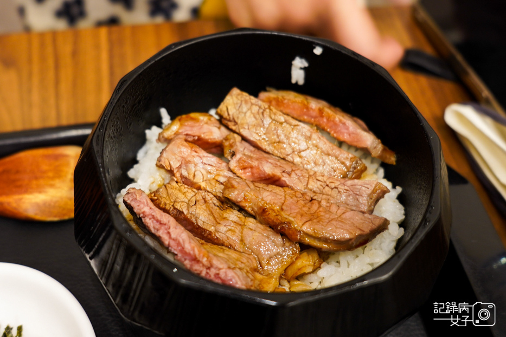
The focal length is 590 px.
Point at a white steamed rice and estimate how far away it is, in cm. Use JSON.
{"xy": [335, 259], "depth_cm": 27.2}
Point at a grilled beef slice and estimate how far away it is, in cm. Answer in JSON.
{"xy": [304, 215], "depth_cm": 26.0}
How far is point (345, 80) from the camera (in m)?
0.309
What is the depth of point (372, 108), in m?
0.307
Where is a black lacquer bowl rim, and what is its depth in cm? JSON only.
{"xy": [249, 294], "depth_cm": 21.7}
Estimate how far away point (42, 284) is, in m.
0.267
